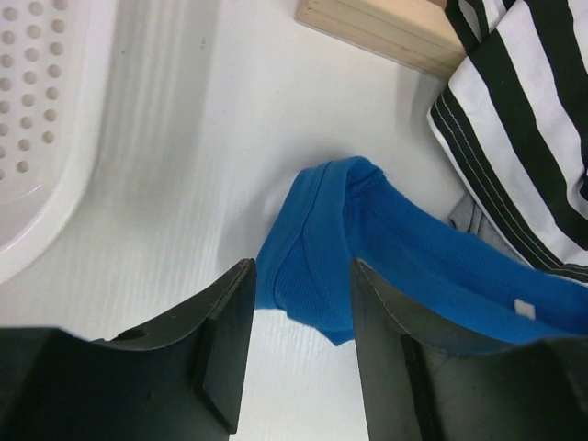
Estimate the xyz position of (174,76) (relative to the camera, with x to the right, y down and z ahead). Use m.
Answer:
(-0.076, -0.088, 0.217)

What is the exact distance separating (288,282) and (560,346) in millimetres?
164

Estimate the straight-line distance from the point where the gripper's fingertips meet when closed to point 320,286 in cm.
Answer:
4.3

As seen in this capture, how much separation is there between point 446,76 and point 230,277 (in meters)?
0.236

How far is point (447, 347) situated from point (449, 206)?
0.829ft

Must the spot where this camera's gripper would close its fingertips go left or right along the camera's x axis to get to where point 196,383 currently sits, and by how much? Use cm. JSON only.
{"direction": "left", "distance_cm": 2.2}

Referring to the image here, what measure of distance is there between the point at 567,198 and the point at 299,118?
0.726ft

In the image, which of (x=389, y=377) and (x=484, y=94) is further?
(x=484, y=94)

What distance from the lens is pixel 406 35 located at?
0.733ft

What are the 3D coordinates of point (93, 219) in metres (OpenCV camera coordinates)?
(-0.121, -0.001, 0.210)

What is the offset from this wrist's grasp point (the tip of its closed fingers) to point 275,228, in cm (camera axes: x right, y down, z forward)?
(-1.5, -1.5, 6.6)

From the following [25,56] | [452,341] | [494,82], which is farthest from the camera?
[494,82]

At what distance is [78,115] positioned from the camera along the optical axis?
128 mm

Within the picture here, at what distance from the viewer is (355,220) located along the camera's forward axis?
228 mm

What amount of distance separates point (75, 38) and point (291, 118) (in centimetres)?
13.1

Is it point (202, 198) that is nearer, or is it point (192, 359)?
point (192, 359)

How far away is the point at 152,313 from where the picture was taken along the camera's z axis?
227 millimetres

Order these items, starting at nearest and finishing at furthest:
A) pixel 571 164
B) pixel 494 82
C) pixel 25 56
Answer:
pixel 25 56
pixel 494 82
pixel 571 164

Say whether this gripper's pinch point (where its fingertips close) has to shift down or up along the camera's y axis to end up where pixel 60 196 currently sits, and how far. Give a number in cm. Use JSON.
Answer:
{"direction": "up", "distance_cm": 2.8}

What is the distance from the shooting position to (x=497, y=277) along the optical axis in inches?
9.00

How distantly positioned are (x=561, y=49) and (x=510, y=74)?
33 mm

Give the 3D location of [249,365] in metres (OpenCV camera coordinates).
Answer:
(-0.035, 0.101, 0.252)

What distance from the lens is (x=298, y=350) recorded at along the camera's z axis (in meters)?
0.263

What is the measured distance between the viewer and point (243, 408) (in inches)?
9.98

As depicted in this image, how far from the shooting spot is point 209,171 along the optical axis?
229 mm

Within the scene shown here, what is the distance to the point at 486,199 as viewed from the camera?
0.930 ft

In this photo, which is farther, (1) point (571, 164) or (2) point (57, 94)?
(1) point (571, 164)
